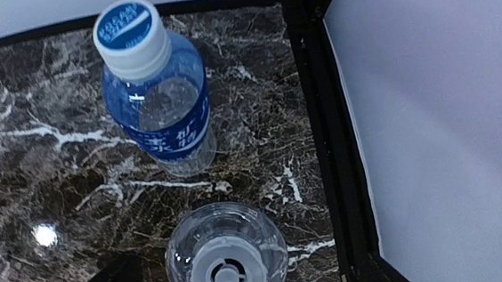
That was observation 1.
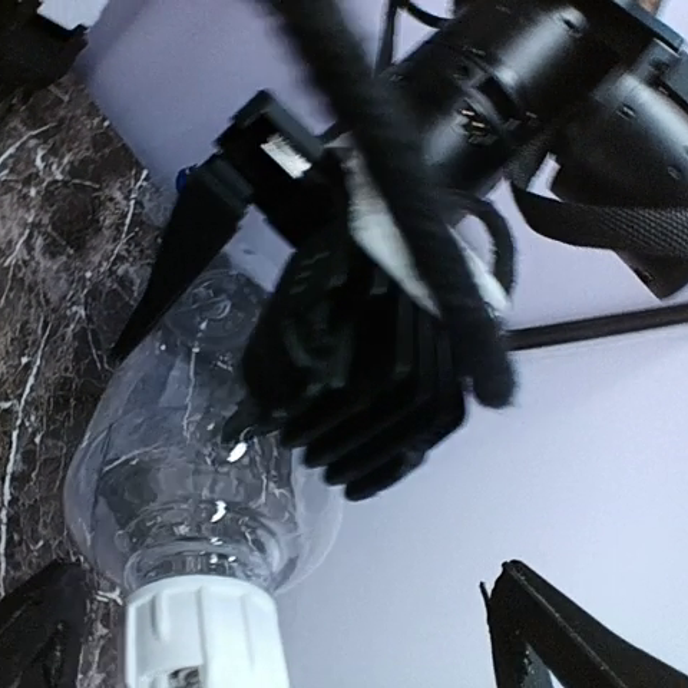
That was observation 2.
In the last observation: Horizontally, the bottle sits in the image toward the left.
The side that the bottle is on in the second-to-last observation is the left.
